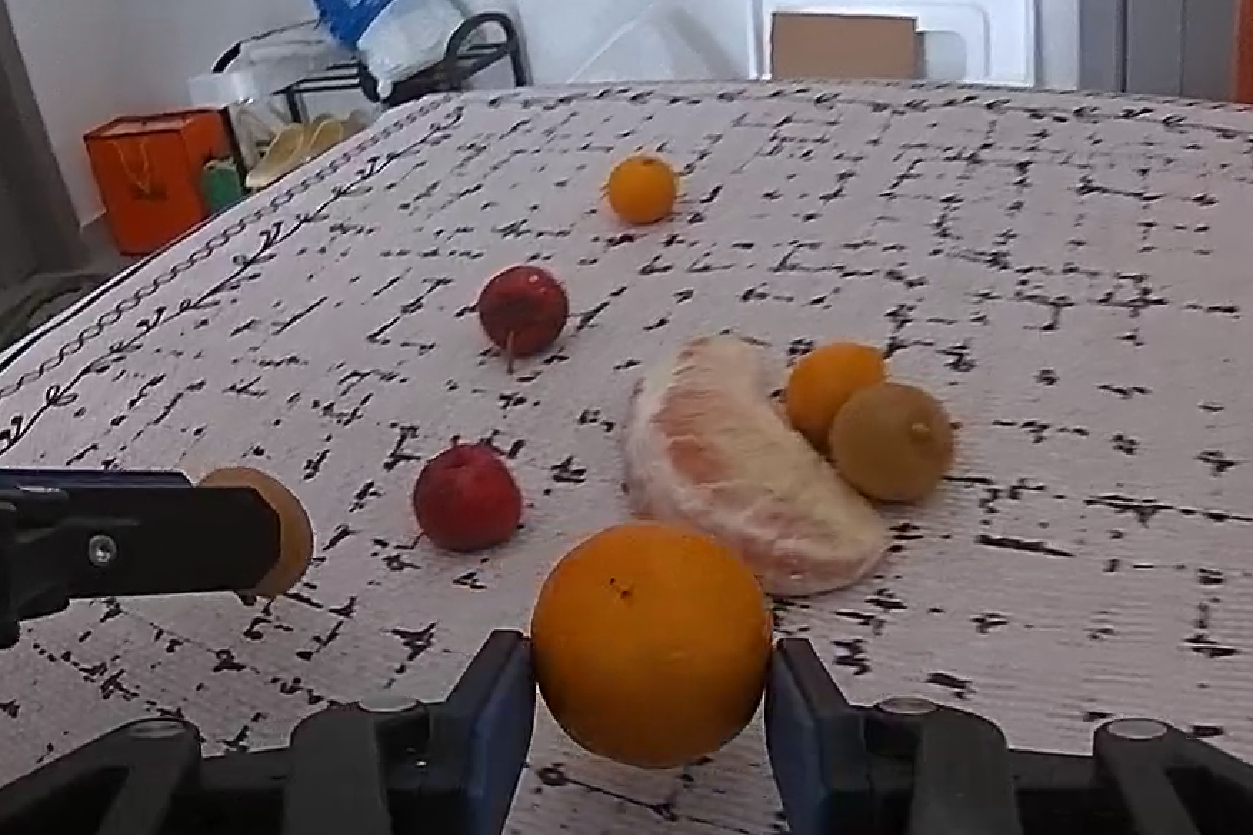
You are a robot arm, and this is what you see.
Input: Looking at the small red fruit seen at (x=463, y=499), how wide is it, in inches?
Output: About 0.9 in.
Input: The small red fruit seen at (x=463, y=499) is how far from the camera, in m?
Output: About 0.236 m.
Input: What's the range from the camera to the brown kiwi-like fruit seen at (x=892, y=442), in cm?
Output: About 22.6 cm.
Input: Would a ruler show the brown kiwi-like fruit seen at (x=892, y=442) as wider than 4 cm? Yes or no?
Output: No.
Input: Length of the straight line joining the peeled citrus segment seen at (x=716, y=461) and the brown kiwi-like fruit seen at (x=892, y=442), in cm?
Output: About 3.8 cm.
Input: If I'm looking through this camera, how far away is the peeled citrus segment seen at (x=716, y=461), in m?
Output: About 0.227 m.
